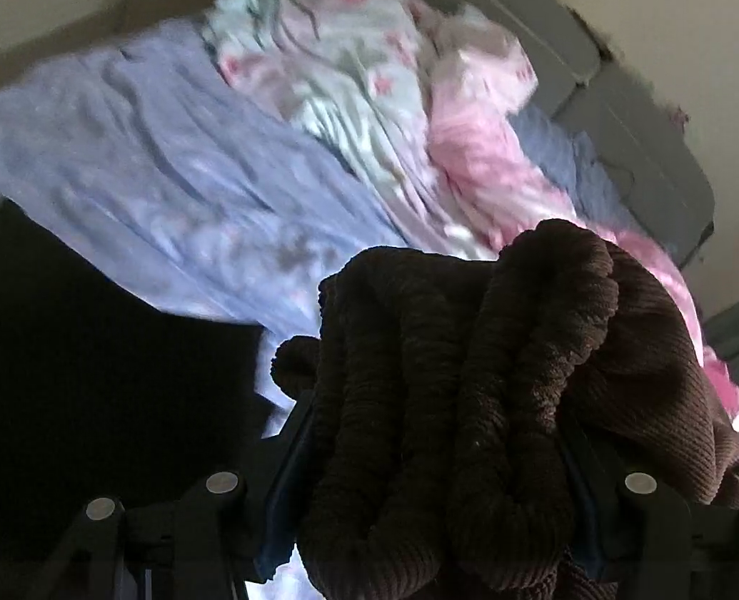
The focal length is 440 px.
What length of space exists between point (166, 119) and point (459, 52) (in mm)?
595

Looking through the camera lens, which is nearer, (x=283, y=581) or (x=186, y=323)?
(x=186, y=323)

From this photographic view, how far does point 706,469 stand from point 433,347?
0.08 m

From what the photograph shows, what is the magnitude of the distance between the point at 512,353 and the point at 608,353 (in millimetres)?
25

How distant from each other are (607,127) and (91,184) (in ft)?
5.51

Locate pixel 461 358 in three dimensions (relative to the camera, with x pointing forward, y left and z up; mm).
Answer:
(98, -21, -13)

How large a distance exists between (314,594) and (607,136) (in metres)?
1.72

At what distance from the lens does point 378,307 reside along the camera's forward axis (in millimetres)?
116

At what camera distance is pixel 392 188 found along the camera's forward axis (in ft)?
2.21

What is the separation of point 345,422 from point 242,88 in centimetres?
68.9

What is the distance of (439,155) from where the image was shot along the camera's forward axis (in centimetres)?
76.5

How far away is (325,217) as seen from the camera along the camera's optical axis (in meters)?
0.57

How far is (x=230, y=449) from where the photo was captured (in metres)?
0.24

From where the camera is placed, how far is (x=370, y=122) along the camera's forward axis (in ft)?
2.27

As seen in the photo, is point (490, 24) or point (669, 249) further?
point (669, 249)

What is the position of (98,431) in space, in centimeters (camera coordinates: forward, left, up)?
(22.2, 16.7, -8.0)

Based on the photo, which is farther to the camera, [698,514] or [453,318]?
[453,318]

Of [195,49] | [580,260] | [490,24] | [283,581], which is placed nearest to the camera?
[580,260]

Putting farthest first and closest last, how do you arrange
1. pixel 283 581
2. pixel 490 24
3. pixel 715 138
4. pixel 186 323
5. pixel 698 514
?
pixel 715 138
pixel 490 24
pixel 283 581
pixel 186 323
pixel 698 514

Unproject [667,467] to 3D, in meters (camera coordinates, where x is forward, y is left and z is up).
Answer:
(0.079, -0.067, -0.040)

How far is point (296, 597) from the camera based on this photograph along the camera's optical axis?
1.105 ft

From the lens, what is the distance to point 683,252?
158.9 cm

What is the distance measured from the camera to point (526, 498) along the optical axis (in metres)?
0.07
